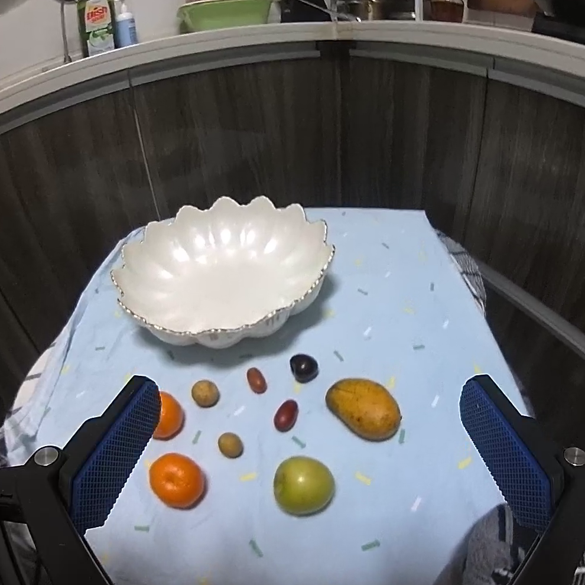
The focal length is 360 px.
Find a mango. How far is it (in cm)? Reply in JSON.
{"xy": [363, 408], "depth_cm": 29.8}
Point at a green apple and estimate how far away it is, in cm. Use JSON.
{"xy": [304, 485], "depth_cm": 23.5}
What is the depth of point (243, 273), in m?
0.505
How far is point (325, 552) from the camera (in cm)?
21.9
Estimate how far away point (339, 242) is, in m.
0.566
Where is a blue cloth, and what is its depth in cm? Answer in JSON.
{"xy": [399, 314], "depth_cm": 43.3}
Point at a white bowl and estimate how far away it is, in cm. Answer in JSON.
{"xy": [221, 275], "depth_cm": 50.3}
